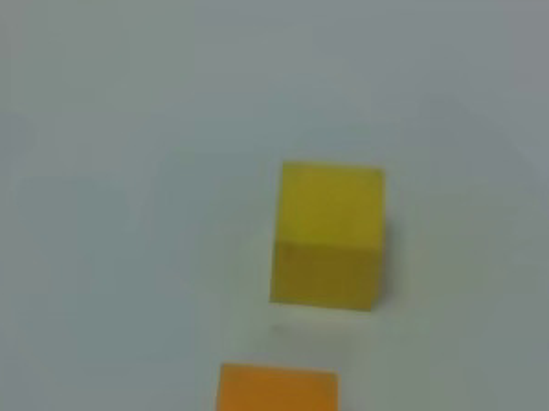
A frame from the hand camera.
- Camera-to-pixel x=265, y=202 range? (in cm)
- Pixel x=265, y=202 sits about 48 centimetres away.
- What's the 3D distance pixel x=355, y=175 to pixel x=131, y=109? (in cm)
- That's roughly 13 centimetres.
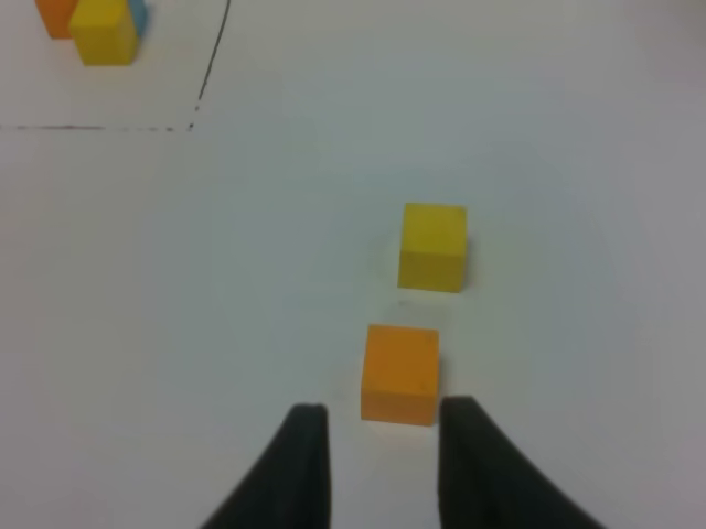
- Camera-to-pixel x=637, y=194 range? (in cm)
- Pixel x=637, y=194 sits about 49 centimetres away.
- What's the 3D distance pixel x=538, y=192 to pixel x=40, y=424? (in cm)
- That's roughly 36 centimetres.
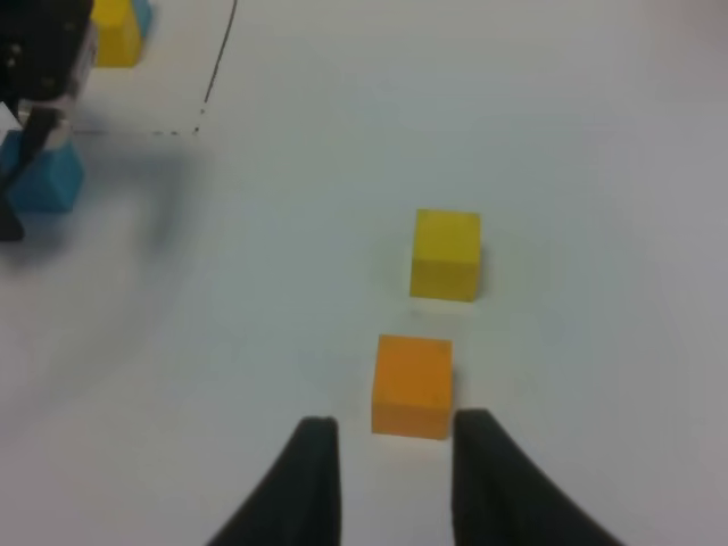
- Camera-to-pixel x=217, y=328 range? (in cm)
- Pixel x=217, y=328 sits about 43 centimetres away.
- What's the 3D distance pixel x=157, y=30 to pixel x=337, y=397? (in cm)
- That's roughly 41 centimetres.
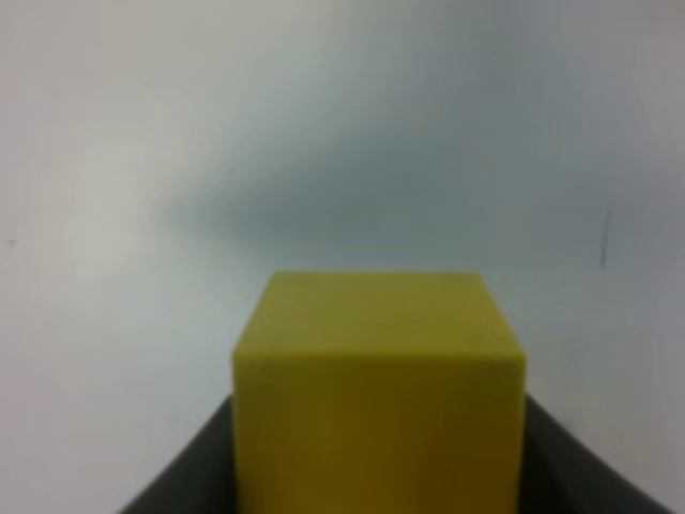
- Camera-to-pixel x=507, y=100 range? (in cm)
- Pixel x=507, y=100 sits about 19 centimetres away.
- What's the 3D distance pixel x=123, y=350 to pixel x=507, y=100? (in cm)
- That's roughly 14 centimetres.
